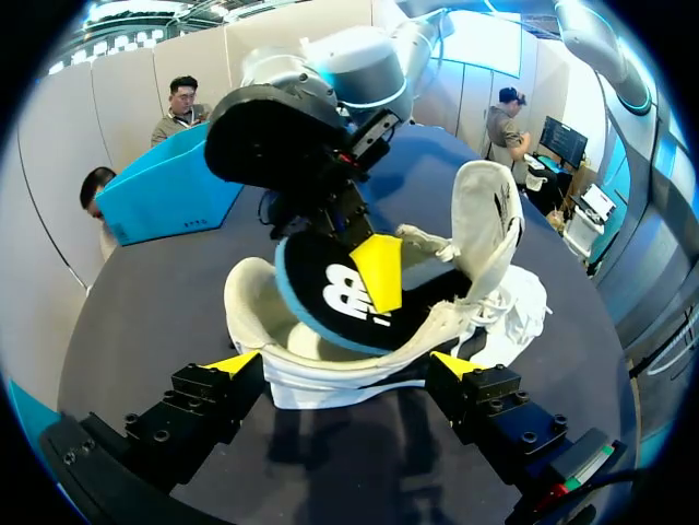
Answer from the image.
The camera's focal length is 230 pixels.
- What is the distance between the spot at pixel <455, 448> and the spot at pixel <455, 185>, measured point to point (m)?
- Approximately 0.201 m.
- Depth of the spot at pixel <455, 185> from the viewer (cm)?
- Approximately 11.7 cm.
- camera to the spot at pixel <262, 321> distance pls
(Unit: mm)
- Approximately 128 mm.
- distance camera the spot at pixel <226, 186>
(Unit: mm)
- Approximately 356 mm.
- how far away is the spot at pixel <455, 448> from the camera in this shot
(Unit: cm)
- Approximately 13.2 cm.
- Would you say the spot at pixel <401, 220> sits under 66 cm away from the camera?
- Yes.
